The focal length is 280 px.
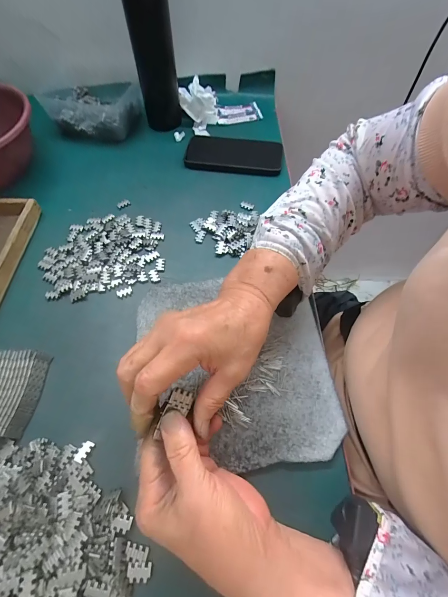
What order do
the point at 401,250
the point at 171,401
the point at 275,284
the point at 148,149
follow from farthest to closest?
the point at 401,250 → the point at 148,149 → the point at 275,284 → the point at 171,401

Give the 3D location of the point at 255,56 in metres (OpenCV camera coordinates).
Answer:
(0.055, -0.417, 0.490)

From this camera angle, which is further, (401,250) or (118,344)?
(401,250)

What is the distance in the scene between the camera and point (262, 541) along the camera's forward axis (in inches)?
7.20

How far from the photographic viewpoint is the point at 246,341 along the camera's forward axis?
0.726 ft

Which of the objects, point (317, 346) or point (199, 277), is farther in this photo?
point (199, 277)

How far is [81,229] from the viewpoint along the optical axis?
42.4 cm

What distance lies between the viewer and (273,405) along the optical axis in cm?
29.1

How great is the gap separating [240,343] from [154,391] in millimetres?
71

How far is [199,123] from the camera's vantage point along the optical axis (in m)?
0.542

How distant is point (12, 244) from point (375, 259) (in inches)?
43.40

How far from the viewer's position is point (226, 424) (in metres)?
0.286

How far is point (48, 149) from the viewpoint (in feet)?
1.693

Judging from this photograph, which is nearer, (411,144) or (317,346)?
(411,144)

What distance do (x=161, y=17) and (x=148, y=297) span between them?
424 millimetres

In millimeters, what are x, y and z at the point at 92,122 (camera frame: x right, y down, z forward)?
(-241, -324, 523)

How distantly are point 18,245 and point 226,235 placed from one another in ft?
0.943

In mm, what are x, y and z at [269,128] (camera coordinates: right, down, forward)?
(87, -327, 545)

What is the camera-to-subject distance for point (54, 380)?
31.4cm

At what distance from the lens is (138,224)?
42.5 cm

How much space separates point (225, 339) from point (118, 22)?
52.9 centimetres

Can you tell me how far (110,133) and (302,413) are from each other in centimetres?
54.9

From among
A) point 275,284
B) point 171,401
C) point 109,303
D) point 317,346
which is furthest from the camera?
point 109,303
